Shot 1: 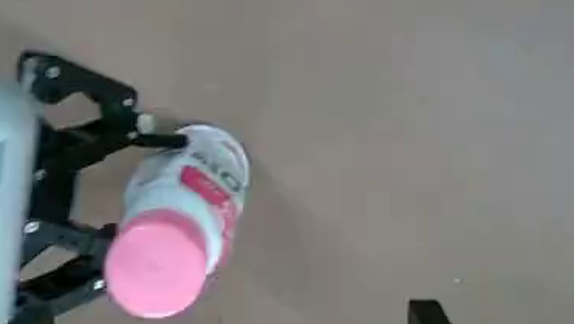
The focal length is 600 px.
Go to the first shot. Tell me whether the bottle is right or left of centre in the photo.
left
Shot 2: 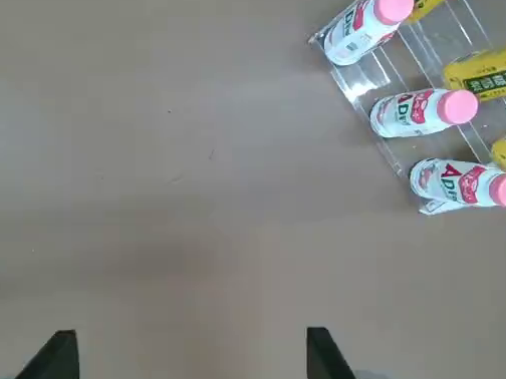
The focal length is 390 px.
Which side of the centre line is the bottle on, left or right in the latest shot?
right
